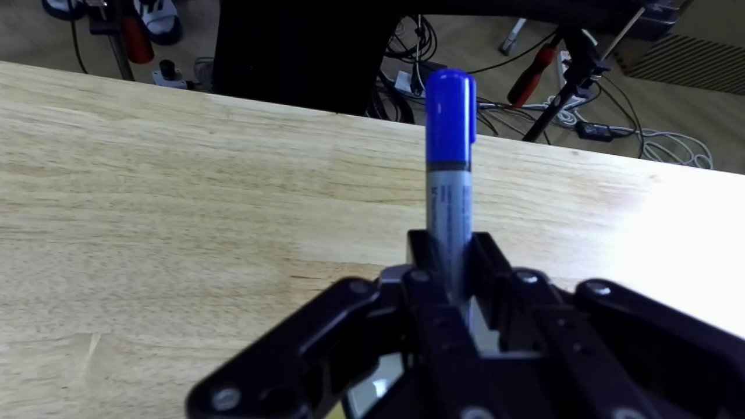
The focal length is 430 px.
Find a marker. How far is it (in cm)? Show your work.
Pixel: (448, 201)
Edge pixels: (426, 185), (471, 185)
Apparent size = 471 − 426 = 45 px
Physical size ≈ 1.7 cm
Depth = focal length × physical size / apparent size = 430 × 1.7 / 45 = 16.2 cm
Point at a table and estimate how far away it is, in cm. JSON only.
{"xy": [174, 245], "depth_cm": 25.8}
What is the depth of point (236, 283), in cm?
25.5
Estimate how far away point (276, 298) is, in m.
0.26
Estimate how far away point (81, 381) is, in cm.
20.8
